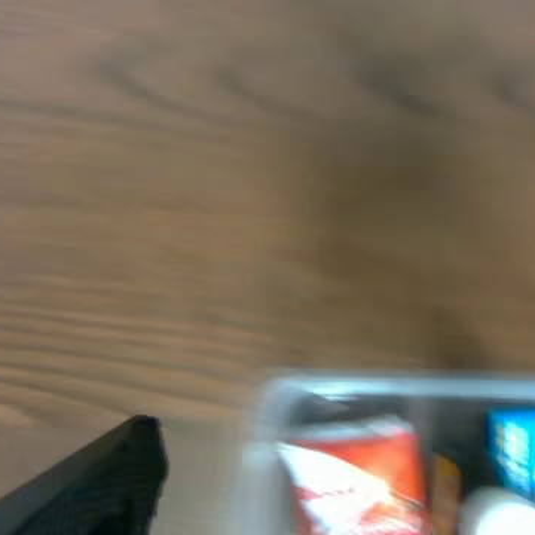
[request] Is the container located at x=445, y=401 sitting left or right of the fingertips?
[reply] right
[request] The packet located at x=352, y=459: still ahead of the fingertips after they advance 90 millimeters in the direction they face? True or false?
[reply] true
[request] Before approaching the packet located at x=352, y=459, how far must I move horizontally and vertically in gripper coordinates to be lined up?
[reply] right: 0.3 inches, down: 5.2 inches
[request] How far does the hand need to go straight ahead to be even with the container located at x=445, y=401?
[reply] 6.5 inches
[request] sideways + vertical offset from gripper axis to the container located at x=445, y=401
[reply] right: 2.6 inches, down: 5.4 inches
